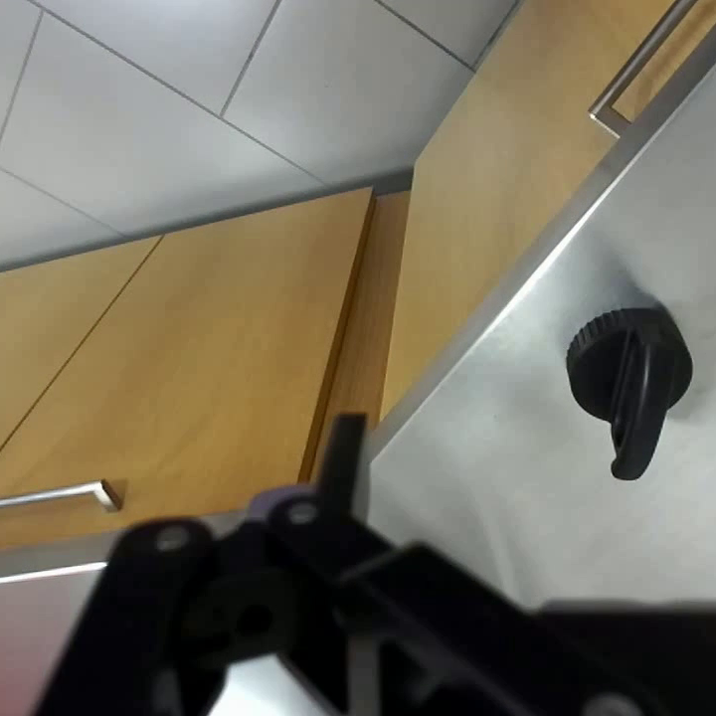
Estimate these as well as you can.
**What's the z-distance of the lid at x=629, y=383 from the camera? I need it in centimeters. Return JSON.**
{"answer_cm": 40.0}

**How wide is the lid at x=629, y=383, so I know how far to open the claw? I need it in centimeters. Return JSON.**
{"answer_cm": 6.5}

